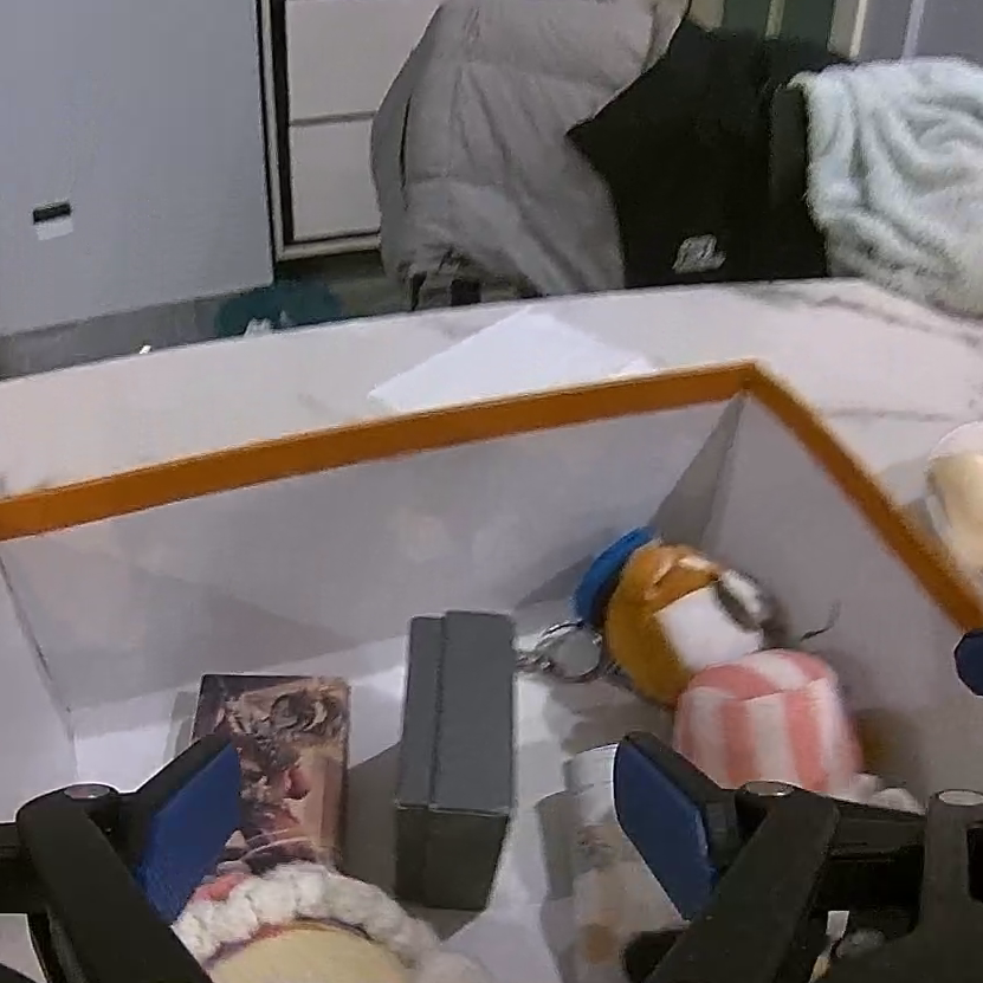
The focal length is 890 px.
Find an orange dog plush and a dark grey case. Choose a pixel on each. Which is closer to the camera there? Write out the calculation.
Orange dog plush: pixel (670, 601), depth: about 31.0 cm
Dark grey case: pixel (454, 730), depth: about 25.4 cm
Depths: 25.4 < 31.0
Closer to the camera: dark grey case
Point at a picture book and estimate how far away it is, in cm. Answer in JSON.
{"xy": [291, 755], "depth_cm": 30.2}
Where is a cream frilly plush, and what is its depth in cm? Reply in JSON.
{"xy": [304, 938], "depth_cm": 18.0}
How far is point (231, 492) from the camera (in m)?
0.290
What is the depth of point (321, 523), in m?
0.311
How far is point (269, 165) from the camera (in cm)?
179.3
